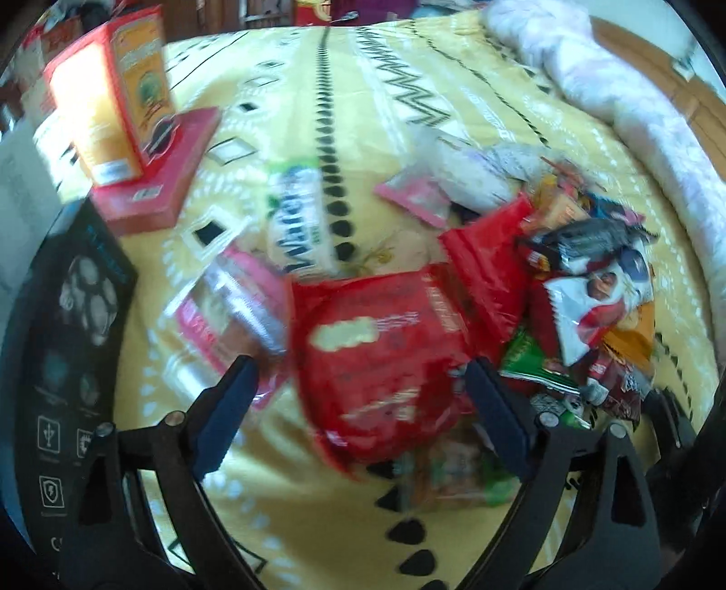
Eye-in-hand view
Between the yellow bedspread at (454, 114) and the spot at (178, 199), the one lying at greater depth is the yellow bedspread at (454, 114).
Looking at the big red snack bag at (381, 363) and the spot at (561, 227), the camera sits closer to the big red snack bag at (381, 363).
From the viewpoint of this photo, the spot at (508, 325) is 12.0 centimetres away.
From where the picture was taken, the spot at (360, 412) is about 8.7 centimetres away.
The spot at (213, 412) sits 6.9 centimetres from the camera.
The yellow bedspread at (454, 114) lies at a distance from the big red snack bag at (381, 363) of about 35.4 centimetres.
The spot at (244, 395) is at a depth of 9.0 centimetres.
